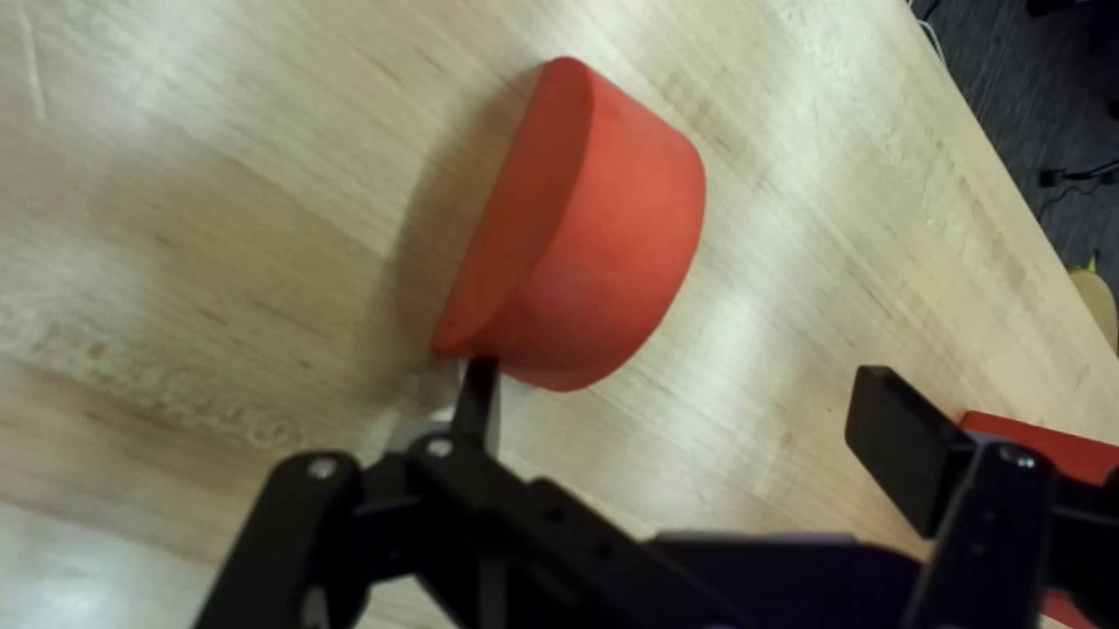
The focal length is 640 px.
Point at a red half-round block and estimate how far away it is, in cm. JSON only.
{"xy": [584, 243], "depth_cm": 13.6}
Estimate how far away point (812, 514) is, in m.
0.256
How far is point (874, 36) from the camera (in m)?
0.230
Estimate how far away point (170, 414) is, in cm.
14.2
